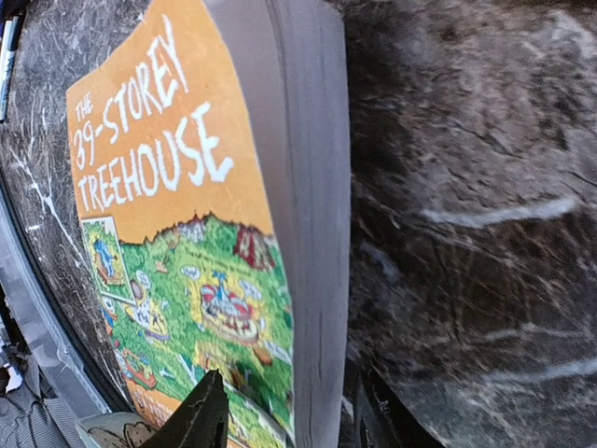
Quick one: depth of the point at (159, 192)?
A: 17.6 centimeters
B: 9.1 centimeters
B

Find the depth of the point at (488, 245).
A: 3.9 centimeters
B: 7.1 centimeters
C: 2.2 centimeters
B

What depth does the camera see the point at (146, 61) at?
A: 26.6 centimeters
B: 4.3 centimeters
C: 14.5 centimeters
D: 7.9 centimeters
D

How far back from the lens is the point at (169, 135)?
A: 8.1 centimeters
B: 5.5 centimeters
A

